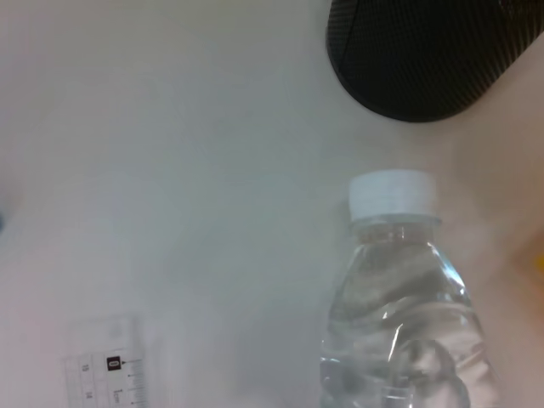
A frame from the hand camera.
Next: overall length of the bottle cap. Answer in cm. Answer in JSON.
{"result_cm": 3.6}

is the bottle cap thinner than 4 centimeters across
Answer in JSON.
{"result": true}

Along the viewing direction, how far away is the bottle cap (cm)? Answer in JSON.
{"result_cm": 21.4}

